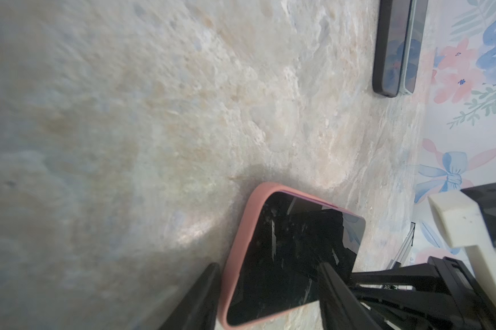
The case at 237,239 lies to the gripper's left.
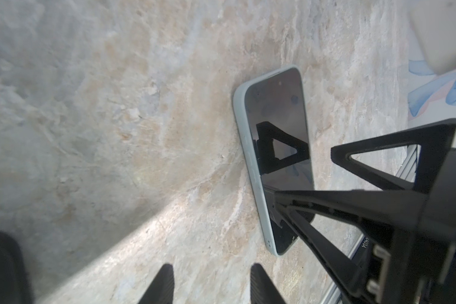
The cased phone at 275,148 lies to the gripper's right.
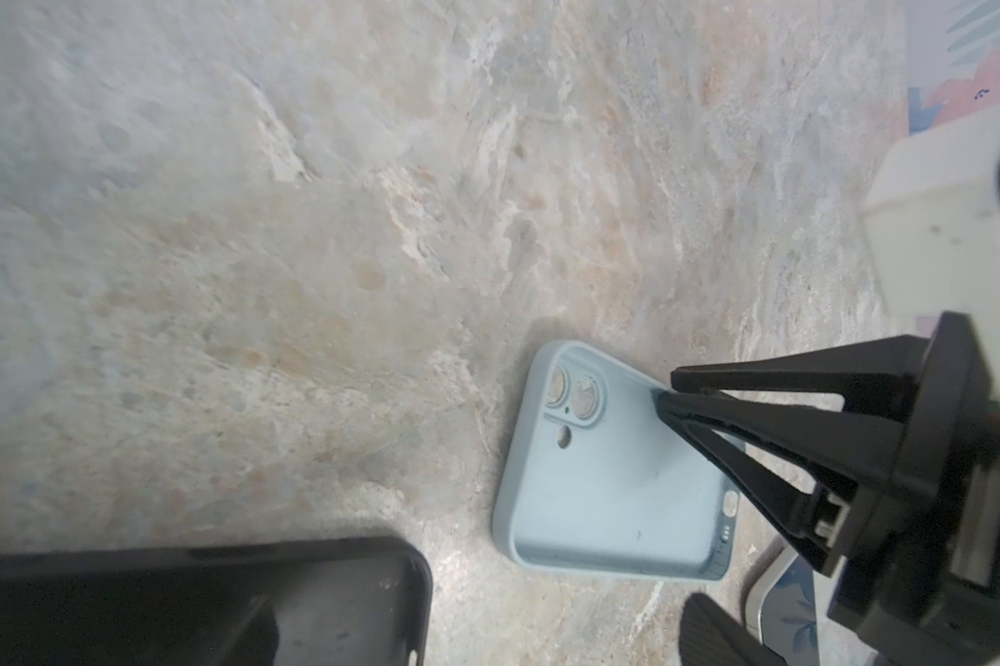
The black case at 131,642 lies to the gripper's left.
